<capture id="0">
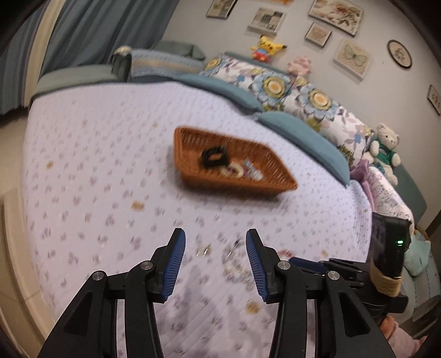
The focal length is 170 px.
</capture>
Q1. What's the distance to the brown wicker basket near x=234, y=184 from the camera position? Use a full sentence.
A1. From the lens, the brown wicker basket near x=234, y=184 is about 32.2 centimeters away.

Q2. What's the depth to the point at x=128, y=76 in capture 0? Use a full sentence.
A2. The point at x=128, y=76 in capture 0 is at a depth of 84.4 centimeters.

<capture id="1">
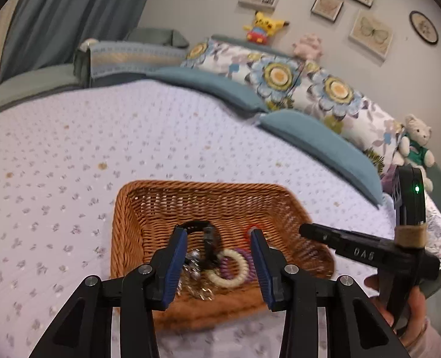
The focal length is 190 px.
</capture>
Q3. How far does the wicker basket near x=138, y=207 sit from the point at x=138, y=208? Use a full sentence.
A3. The wicker basket near x=138, y=207 lies at a distance from the point at x=138, y=208 of about 0.1 centimeters.

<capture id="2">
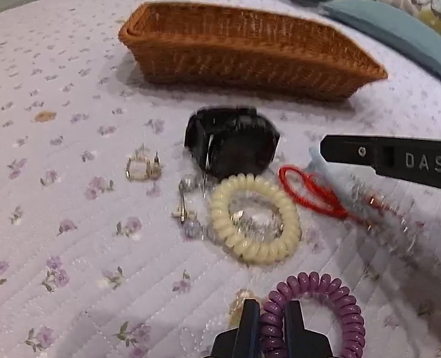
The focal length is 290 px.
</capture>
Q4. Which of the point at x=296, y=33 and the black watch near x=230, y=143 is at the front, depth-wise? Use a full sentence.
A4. Measured from the camera, the closer of the point at x=296, y=33 and the black watch near x=230, y=143 is the black watch near x=230, y=143.

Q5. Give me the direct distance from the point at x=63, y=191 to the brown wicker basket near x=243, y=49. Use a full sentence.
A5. The 3D distance between the point at x=63, y=191 and the brown wicker basket near x=243, y=49 comes to 18.3 centimeters.

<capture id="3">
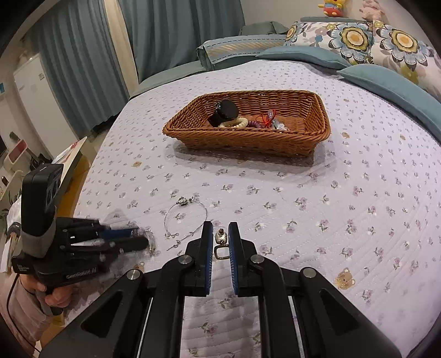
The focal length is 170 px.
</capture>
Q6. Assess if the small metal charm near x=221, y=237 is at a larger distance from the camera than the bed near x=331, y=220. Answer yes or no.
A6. No

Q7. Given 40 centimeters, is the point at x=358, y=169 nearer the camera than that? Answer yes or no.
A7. Yes

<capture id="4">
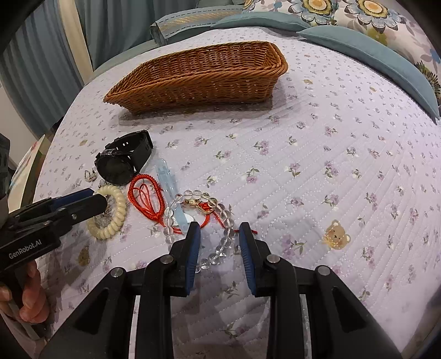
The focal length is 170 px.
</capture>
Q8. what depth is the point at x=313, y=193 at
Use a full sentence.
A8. The point at x=313, y=193 lies at roughly 12.6 centimeters from the camera.

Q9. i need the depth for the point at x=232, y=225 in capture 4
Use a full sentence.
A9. The scene depth at the point at x=232, y=225 in capture 4 is 12.5 centimeters.

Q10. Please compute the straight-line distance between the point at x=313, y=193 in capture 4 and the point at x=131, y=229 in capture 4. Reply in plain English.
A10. Straight-line distance, the point at x=313, y=193 in capture 4 to the point at x=131, y=229 in capture 4: 16.1 centimeters.

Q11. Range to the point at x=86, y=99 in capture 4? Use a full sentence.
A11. The distance from the camera to the point at x=86, y=99 in capture 4 is 41.9 centimeters.

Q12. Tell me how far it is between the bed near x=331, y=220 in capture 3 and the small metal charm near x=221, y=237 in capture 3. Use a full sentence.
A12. The actual distance between the bed near x=331, y=220 in capture 3 and the small metal charm near x=221, y=237 in capture 3 is close to 13.7 centimeters.

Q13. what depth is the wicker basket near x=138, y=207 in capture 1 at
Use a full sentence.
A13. The wicker basket near x=138, y=207 in capture 1 has a depth from the camera of 24.4 centimeters.

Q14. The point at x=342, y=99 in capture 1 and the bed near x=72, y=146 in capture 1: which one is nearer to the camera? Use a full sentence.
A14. Comparing how far the point at x=342, y=99 in capture 1 and the bed near x=72, y=146 in capture 1 are from the camera, the nearer is the bed near x=72, y=146 in capture 1.

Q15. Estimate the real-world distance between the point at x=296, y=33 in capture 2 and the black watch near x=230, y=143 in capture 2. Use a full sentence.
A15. Between the point at x=296, y=33 in capture 2 and the black watch near x=230, y=143 in capture 2, the distance is 31.8 centimeters.

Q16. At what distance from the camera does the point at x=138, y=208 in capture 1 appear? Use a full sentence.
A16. The scene depth at the point at x=138, y=208 in capture 1 is 24.5 centimeters.

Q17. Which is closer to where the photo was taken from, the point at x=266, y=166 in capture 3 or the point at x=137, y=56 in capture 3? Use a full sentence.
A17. Of the point at x=266, y=166 in capture 3 and the point at x=137, y=56 in capture 3, the camera is closer to the point at x=266, y=166 in capture 3.

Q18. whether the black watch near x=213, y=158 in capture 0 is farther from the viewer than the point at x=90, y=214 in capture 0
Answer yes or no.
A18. Yes

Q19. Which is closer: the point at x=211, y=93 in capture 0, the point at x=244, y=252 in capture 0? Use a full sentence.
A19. In the depth comparison of the point at x=211, y=93 in capture 0 and the point at x=244, y=252 in capture 0, the closer one is the point at x=244, y=252 in capture 0.

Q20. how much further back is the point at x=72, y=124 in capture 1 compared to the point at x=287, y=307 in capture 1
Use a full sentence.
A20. The range offset of the point at x=72, y=124 in capture 1 beyond the point at x=287, y=307 in capture 1 is 32.5 centimeters.

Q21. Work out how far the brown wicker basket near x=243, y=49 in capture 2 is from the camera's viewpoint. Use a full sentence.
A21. From where the picture was taken, the brown wicker basket near x=243, y=49 in capture 2 is about 24.0 centimeters away.

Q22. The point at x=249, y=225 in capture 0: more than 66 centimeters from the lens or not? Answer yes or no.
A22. No

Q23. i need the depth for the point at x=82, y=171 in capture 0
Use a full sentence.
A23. The range from the camera to the point at x=82, y=171 in capture 0 is 24.2 centimeters.

